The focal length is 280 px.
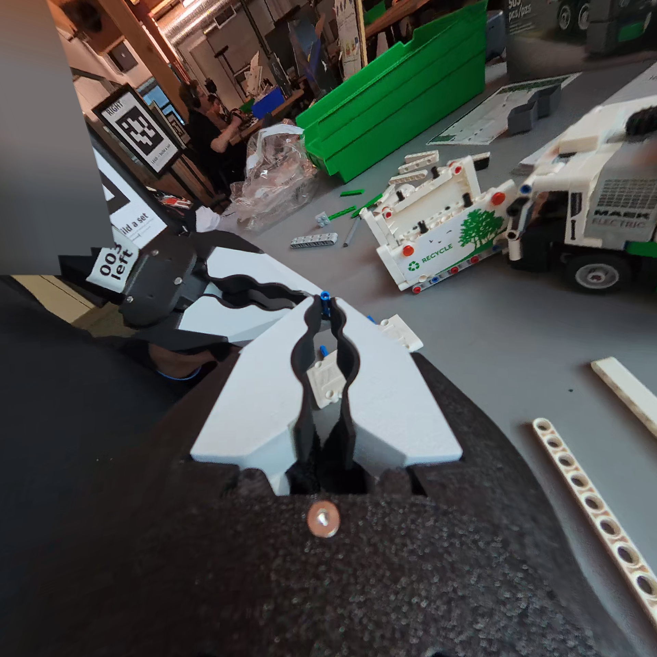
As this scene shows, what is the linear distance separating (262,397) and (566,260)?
0.205 m

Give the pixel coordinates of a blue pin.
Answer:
(324, 305)

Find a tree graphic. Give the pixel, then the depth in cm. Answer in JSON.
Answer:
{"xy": [481, 228], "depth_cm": 20.0}

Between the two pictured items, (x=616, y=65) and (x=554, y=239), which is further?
(x=616, y=65)

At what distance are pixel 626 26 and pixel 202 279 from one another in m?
0.496

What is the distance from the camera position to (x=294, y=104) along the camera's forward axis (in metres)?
2.468

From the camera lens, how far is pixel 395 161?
445 mm

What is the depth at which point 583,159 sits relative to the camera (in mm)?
136

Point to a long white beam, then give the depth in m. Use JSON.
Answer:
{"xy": [597, 512], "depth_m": 0.108}

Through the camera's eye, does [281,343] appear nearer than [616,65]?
Yes

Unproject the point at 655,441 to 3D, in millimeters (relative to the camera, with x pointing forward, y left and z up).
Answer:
(117, -139, -48)

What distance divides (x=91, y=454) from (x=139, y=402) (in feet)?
0.188

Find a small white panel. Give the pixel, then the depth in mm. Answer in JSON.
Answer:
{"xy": [327, 384], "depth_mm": 212}

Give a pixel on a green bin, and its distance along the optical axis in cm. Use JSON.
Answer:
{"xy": [398, 106], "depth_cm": 42.6}

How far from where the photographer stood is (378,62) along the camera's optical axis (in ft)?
1.776

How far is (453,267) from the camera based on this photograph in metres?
0.221

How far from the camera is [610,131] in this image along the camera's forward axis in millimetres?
134

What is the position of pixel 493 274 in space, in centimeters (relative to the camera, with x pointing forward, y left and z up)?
(21.2, -12.7, 4.1)

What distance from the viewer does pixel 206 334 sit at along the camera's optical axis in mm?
170

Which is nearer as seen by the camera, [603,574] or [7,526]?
[603,574]

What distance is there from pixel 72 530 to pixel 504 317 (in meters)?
0.292

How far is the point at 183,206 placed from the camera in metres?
1.002
